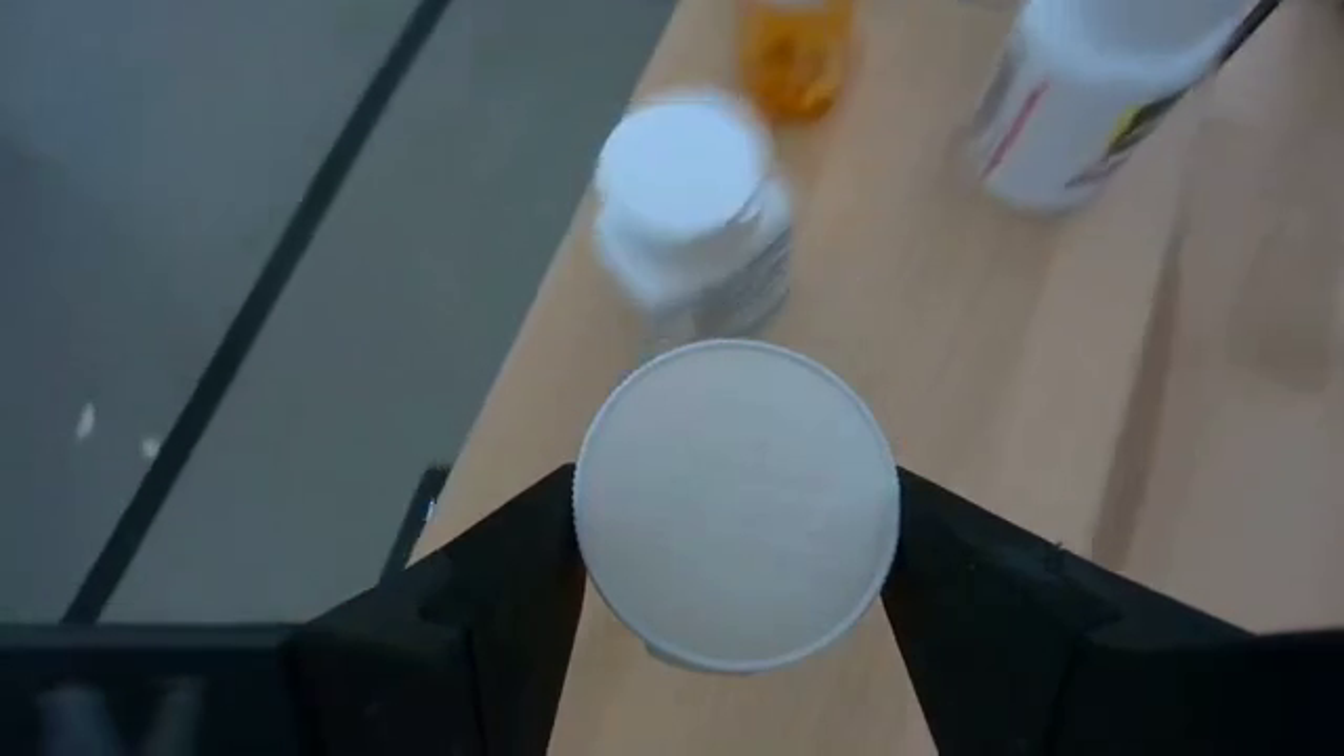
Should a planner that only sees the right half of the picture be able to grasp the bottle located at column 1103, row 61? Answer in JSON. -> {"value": "yes"}
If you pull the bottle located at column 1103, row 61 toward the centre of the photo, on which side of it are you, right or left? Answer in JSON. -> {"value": "left"}
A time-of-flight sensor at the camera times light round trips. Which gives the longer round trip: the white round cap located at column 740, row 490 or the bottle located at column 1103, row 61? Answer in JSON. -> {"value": "the bottle"}
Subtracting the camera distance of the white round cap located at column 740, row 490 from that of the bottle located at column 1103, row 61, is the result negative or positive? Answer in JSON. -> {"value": "positive"}
